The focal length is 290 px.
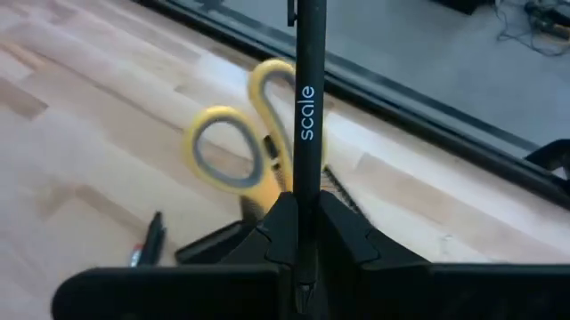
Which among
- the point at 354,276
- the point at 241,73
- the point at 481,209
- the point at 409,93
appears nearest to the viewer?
the point at 354,276

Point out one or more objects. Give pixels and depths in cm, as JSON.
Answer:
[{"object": "black pen", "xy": [305, 133], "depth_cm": 9.2}]

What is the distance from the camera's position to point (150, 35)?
1.222 feet

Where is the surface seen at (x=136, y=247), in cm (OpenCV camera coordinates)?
(-12.0, 7.1, 23.5)

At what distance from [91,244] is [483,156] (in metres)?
0.387

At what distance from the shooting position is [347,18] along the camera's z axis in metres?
1.971

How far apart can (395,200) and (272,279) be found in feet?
0.898

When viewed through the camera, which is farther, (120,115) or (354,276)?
(120,115)

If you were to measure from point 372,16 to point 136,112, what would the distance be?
6.893 ft

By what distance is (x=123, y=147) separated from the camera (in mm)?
282

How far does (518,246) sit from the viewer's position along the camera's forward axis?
27.1 centimetres

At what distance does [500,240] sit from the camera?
273 millimetres

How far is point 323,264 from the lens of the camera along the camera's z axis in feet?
0.289

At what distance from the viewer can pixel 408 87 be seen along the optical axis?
5.457 feet

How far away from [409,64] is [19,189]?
193.4cm

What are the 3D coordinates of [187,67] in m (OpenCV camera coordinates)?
(-0.117, -0.112, 0.349)

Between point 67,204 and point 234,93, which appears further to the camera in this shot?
point 234,93

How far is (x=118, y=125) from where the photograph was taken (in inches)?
11.60
